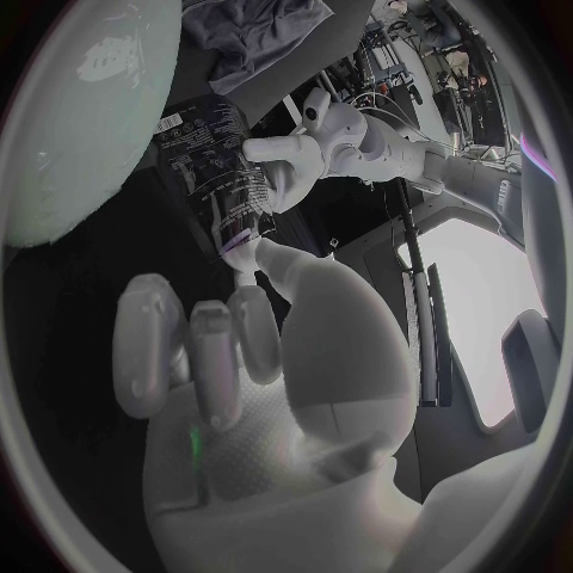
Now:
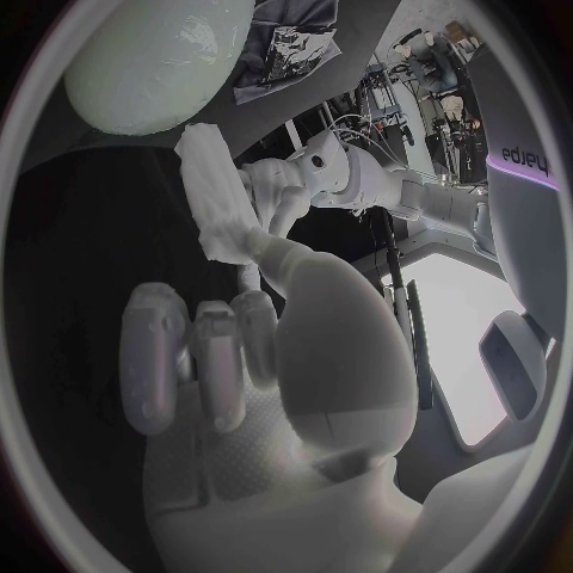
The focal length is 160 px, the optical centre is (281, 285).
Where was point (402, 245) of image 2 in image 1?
[418, 211]
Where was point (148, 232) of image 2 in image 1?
[151, 248]
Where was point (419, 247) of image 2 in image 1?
[436, 212]
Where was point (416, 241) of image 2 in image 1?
[432, 205]
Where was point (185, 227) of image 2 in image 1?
[189, 231]
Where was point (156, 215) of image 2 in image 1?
[158, 228]
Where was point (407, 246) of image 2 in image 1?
[423, 211]
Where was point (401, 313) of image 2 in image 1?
[422, 300]
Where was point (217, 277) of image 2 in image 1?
[229, 274]
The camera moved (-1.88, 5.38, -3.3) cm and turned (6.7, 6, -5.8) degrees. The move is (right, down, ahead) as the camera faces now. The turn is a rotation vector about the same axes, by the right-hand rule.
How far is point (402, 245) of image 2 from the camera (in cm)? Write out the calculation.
Match in image 1: (418, 211)
Lens distortion: too large to triangulate
Estimated depth ≈ 254.5 cm
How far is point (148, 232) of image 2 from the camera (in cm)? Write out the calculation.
Match in image 1: (151, 248)
Lens distortion: too large to triangulate
Estimated depth ≈ 48.3 cm
